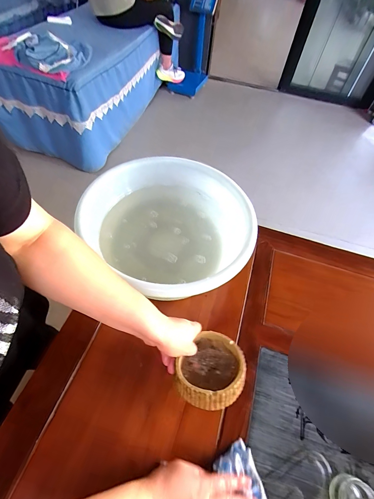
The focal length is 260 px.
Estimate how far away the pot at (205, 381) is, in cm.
47.1
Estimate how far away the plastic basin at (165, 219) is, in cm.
59.8
